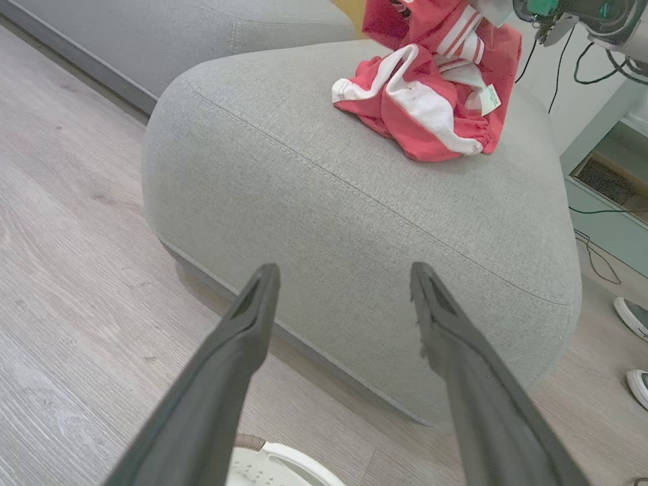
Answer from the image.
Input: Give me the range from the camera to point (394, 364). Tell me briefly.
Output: About 37.3 cm from the camera.
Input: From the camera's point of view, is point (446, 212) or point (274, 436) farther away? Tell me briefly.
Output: Point (274, 436), it's more distant.
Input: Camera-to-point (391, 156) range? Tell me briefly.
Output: 34.4 cm from the camera.
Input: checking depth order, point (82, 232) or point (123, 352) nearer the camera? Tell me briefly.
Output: Point (123, 352), I think.
